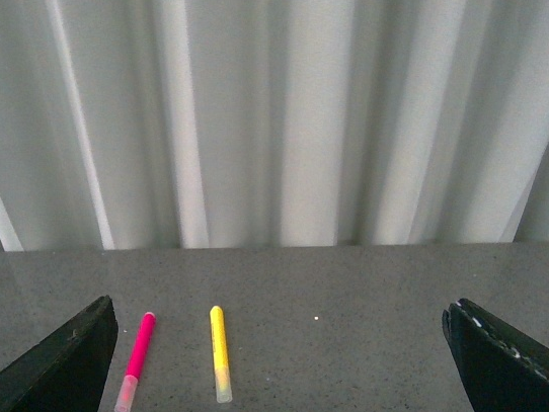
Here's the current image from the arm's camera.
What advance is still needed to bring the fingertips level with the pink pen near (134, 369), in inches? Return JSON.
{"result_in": 8.5}
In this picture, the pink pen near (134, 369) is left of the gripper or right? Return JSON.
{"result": "left"}
